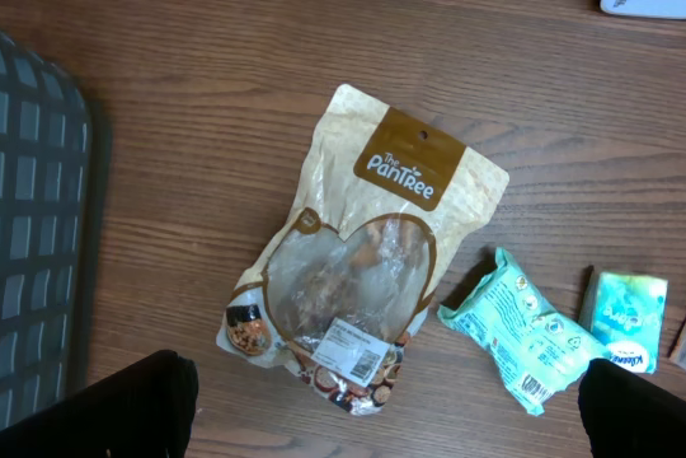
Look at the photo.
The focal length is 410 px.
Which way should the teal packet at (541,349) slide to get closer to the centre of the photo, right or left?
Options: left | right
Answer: left
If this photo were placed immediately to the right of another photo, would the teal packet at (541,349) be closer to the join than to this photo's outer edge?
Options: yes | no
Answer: no
